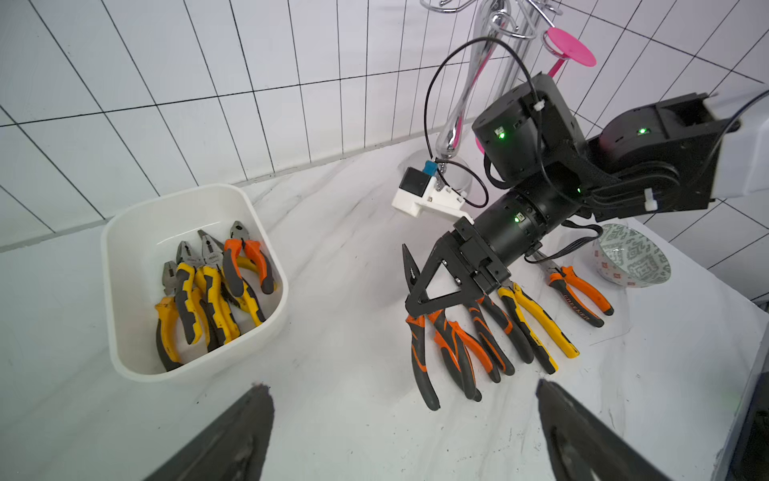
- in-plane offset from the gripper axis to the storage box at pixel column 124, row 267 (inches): 13 left, 4 down
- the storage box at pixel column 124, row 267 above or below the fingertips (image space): above
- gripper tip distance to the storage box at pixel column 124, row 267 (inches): 17
